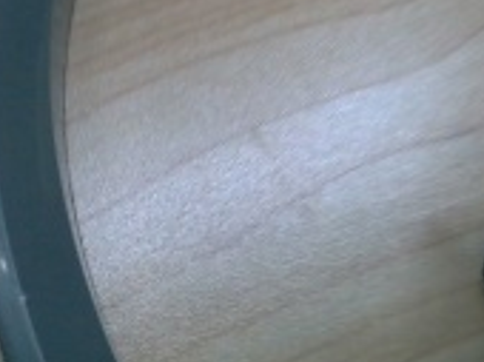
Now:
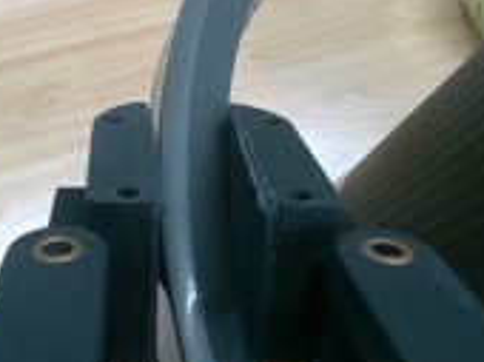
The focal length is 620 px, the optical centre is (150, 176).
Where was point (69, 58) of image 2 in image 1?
out of view
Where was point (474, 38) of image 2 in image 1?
out of view
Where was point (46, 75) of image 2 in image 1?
out of view
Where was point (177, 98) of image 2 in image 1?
moved
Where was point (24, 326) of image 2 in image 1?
on the gripper
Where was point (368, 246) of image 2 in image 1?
on the gripper
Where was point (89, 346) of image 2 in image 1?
on the gripper
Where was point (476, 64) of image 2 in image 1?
out of view
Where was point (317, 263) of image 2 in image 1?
on the gripper
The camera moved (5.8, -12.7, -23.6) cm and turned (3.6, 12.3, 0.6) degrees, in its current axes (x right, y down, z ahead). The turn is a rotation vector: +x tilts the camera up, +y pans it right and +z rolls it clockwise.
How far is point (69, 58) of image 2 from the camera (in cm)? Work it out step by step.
Same point in image 1: out of view, so can't triangulate
Depth by eye ≈ 43.7 cm
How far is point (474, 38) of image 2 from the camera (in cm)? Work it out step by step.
Same point in image 1: out of view, so can't triangulate
Depth by eye ≈ 53.5 cm
